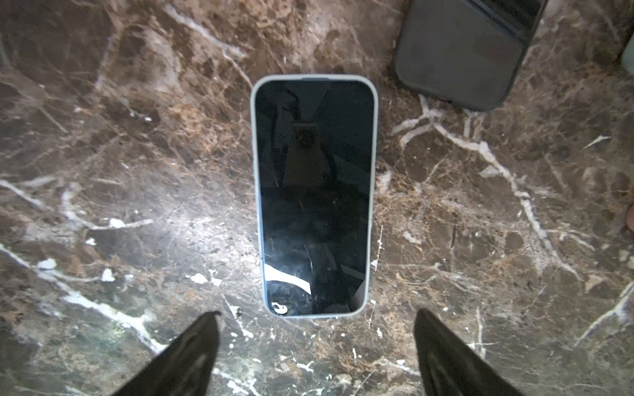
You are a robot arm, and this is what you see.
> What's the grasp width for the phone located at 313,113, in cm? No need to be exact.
8 cm.
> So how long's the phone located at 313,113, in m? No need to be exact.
0.15 m.
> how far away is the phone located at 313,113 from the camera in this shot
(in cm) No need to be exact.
13 cm.
